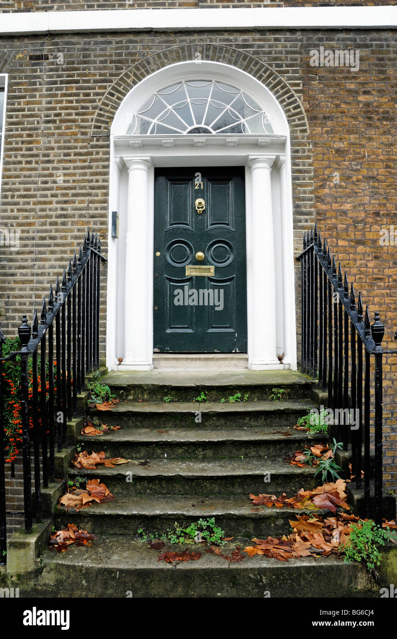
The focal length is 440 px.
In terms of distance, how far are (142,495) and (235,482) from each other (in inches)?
25.2

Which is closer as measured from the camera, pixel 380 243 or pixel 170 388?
pixel 170 388

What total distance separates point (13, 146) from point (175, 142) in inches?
74.9

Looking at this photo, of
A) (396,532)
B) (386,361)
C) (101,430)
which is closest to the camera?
(396,532)

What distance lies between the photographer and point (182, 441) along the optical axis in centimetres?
329

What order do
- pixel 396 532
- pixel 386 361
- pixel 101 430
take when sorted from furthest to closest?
pixel 386 361, pixel 101 430, pixel 396 532

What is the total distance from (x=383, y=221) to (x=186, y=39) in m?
3.14

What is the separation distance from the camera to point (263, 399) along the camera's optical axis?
3939mm

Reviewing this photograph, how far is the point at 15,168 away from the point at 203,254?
2412mm

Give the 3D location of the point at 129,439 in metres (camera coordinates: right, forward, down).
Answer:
(-0.52, 3.32, 0.90)

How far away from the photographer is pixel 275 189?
540cm

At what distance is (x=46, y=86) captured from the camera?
5242 millimetres

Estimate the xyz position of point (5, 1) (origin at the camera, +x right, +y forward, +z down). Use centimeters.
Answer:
(-232, 532, -383)

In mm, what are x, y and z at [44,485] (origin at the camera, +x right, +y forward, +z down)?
(-998, 2871, 1078)

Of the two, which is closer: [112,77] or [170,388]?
[170,388]

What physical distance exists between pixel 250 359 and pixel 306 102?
10.0 ft

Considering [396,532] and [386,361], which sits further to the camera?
[386,361]

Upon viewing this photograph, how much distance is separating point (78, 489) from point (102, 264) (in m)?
2.66

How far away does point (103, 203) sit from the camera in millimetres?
5051

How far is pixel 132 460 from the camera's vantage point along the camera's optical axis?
10.7 ft

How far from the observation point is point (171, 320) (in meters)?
5.38

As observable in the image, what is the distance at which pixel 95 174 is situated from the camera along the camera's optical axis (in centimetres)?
509

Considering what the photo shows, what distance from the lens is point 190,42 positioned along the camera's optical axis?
5211mm
